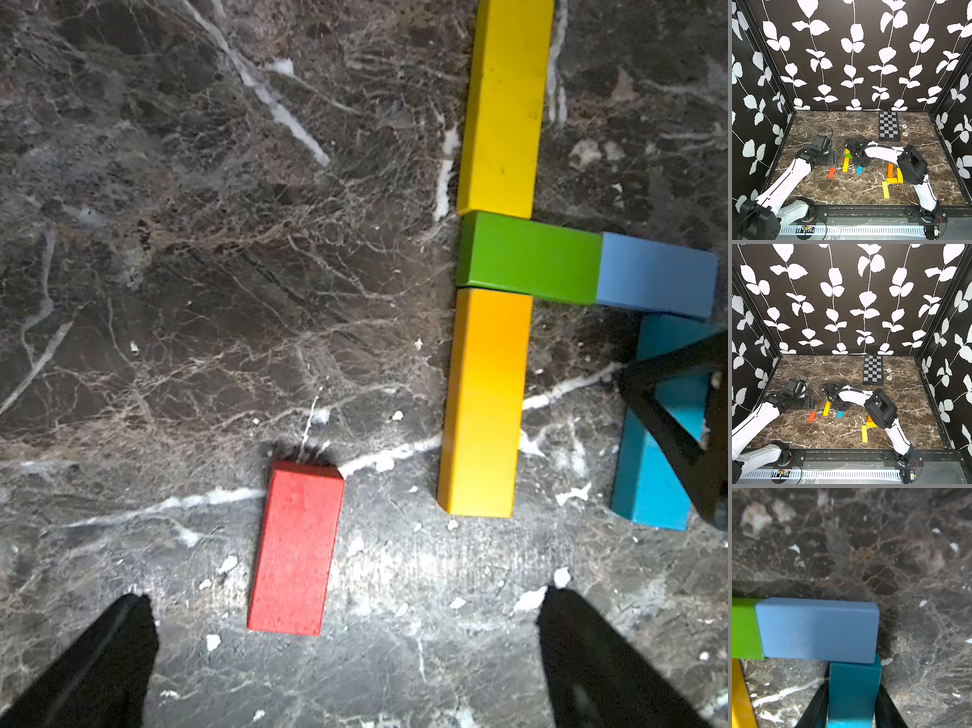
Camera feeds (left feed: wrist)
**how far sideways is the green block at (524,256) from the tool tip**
Right by 8.0 centimetres.

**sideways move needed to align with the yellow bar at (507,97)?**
Right by 7.2 centimetres.

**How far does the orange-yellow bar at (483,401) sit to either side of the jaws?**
Right by 6.1 centimetres.

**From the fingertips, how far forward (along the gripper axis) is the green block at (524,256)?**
14.2 centimetres.

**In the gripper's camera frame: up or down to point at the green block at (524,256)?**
Up.

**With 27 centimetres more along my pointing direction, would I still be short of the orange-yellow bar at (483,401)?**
No.

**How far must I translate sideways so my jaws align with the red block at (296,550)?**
Left by 1.7 centimetres.

